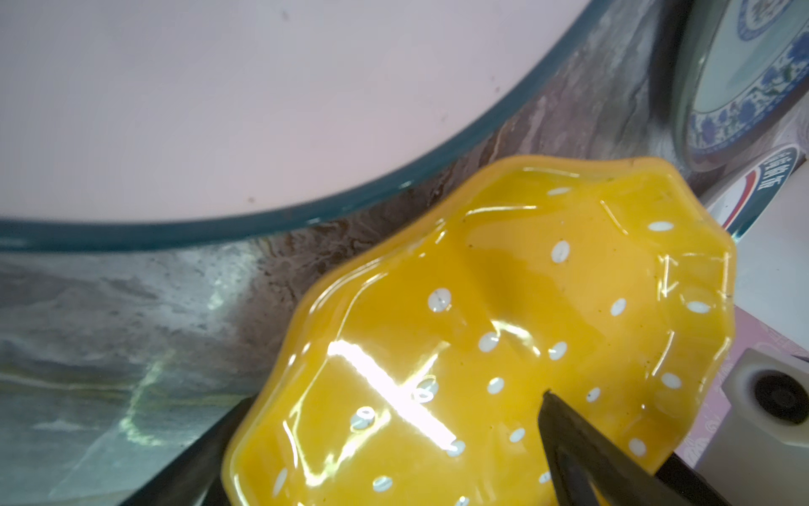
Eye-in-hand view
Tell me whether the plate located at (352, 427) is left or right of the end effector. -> Left.
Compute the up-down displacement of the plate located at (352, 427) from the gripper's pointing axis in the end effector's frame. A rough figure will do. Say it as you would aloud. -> Eight millimetres down.
